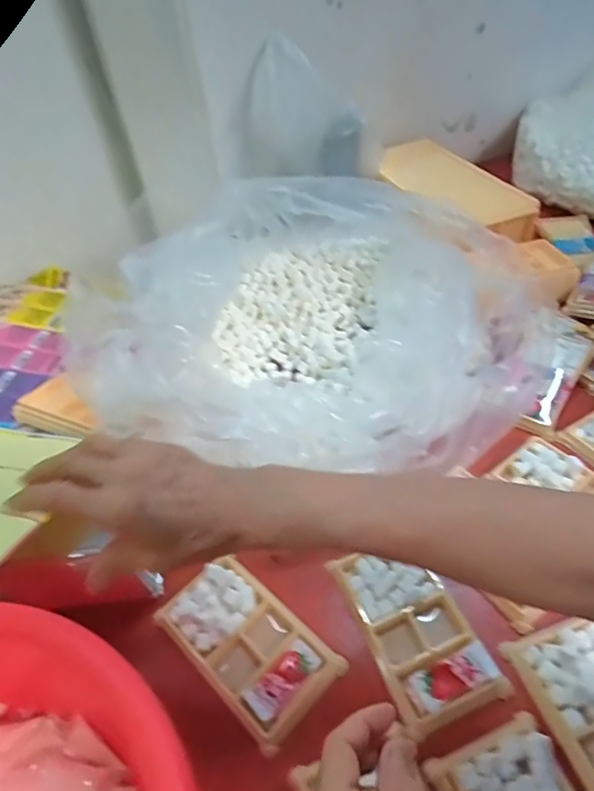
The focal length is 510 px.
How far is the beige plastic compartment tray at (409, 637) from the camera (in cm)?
38.3
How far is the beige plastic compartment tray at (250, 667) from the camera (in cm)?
39.0
